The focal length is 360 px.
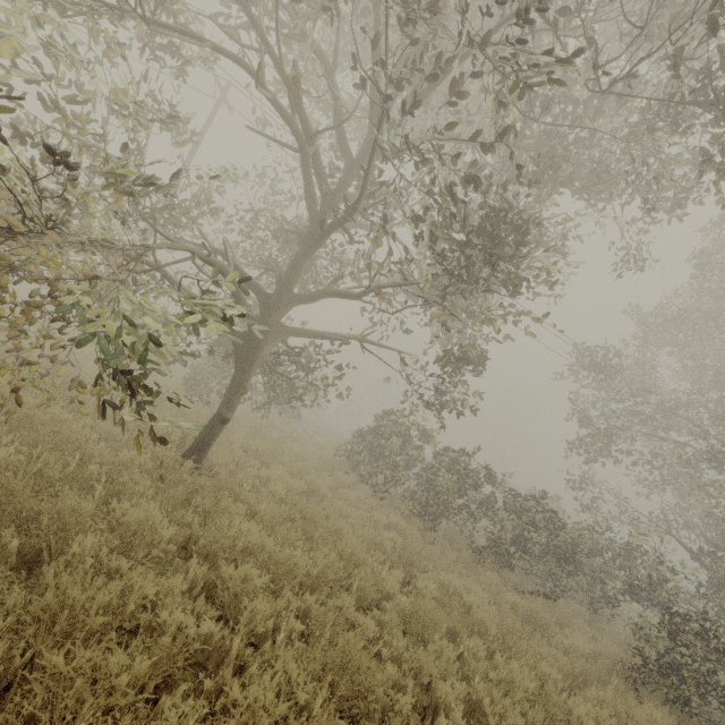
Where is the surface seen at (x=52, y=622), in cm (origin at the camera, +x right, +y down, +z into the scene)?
(-263, 220, 307)

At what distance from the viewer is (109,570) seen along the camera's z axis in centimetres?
397

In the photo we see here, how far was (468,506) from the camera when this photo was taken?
12078 mm

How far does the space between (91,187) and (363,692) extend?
552 cm

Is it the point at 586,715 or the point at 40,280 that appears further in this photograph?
the point at 586,715

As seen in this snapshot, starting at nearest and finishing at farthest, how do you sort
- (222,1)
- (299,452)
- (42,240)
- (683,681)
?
(42,240) < (222,1) < (683,681) < (299,452)

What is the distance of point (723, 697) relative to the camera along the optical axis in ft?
22.7

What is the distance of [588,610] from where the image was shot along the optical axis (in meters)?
11.7

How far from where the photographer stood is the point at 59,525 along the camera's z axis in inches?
147

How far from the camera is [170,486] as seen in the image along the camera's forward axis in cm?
618

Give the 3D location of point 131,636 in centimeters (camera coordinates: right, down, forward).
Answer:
(-222, 264, 349)

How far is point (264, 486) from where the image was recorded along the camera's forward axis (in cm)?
862

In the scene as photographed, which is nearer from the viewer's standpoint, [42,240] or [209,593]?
[42,240]

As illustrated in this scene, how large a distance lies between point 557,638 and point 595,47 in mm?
10818

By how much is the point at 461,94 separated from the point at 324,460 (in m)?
12.3

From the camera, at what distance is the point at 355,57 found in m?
4.93

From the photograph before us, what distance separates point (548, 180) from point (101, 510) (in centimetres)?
979

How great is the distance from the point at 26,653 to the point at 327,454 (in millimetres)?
14065

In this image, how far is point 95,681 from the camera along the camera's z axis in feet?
9.66

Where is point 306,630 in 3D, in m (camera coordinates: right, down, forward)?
(-0.69, 3.29, 4.46)

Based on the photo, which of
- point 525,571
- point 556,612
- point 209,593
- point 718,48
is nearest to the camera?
point 718,48
